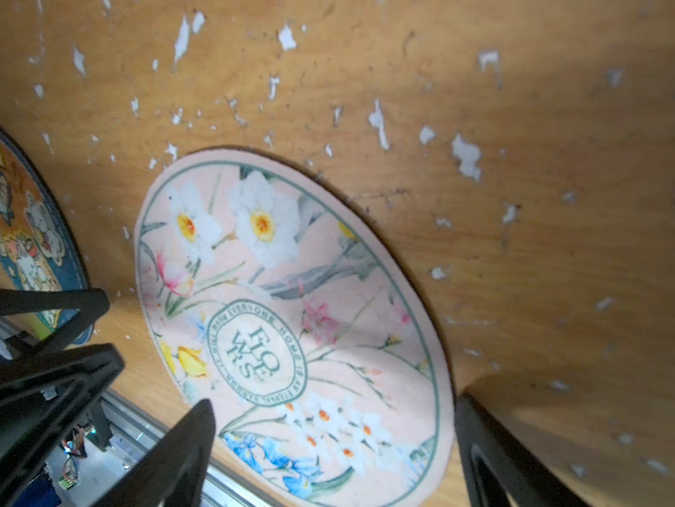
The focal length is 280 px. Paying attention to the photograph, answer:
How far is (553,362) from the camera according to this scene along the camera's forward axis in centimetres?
7.9

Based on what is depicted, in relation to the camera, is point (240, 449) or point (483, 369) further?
point (240, 449)

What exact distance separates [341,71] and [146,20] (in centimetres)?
8.3

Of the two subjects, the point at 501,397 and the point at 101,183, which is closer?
the point at 501,397

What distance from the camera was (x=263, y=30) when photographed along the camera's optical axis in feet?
0.277

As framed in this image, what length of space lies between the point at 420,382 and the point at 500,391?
24 mm

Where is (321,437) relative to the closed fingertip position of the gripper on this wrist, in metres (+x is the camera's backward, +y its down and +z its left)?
(-0.037, 0.029, 0.004)

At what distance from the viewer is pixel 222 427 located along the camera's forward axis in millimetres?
170

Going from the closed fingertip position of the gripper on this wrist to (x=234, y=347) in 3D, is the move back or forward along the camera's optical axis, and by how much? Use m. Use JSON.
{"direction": "forward", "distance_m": 0.044}

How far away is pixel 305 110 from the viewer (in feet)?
0.284

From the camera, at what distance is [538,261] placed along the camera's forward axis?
73mm

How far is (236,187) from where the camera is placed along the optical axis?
10.7cm

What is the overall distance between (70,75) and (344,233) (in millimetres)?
155

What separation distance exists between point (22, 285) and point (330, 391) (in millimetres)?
330

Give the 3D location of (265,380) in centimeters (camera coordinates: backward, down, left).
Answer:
(-13.7, 5.8, 3.6)

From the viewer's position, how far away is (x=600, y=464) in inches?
3.26

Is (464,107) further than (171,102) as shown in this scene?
No

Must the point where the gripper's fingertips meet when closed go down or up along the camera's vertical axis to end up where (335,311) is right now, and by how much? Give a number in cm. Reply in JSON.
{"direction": "up", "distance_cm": 3.0}

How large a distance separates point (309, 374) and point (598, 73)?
12.2 cm

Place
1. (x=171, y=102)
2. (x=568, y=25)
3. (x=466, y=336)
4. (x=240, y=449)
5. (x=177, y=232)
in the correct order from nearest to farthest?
(x=568, y=25)
(x=466, y=336)
(x=171, y=102)
(x=177, y=232)
(x=240, y=449)

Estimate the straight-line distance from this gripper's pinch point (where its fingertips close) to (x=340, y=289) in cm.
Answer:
3.9

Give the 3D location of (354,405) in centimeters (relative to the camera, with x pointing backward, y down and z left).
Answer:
(-11.7, 5.8, -0.7)

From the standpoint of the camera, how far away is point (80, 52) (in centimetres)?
12.2

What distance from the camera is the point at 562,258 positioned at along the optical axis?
0.071 meters

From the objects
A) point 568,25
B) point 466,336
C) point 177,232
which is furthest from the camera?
point 177,232

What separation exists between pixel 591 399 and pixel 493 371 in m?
0.023

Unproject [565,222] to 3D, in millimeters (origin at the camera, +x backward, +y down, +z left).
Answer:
(-69, -7, -53)
